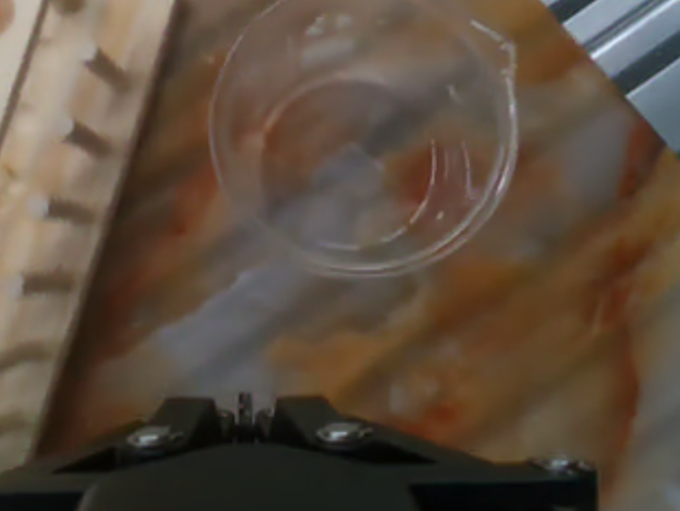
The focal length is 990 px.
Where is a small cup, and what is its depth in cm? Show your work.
Position in the image: (363, 108)
Edge pixels: (215, 89), (508, 179)
Span in pixels = sqrt((508 - 215)**2 + (179 - 89)**2) = 307 px
Physical span ~ 13.0 cm
Distance = focal length * physical span / span in pixels = 990 * 13.0 / 307 = 41.9 cm
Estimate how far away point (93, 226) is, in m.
0.408
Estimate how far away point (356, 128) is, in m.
0.421
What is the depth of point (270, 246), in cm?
41.7
